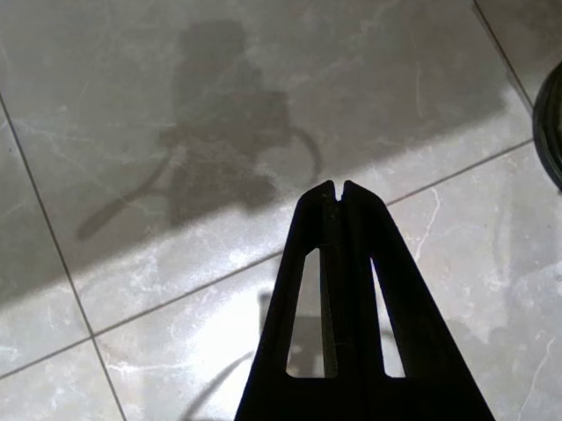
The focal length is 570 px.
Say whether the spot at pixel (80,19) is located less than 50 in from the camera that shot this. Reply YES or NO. YES
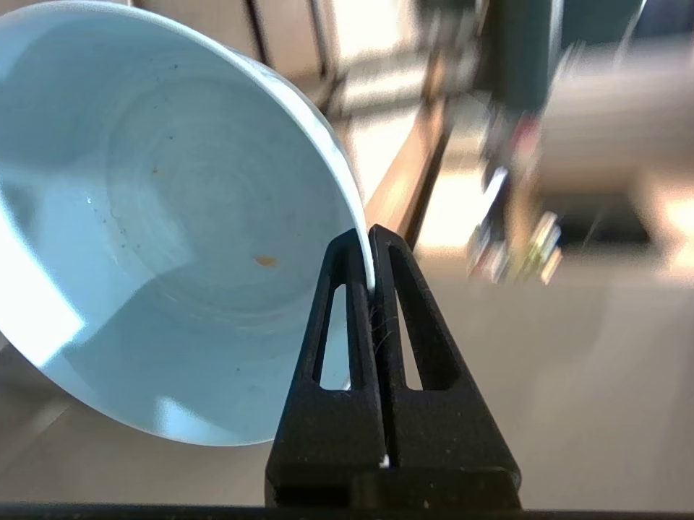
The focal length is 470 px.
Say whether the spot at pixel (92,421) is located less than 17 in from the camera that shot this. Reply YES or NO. NO
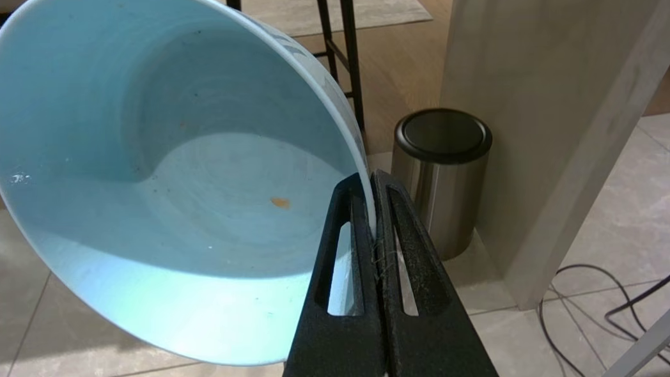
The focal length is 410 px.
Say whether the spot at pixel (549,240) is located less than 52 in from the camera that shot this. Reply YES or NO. YES
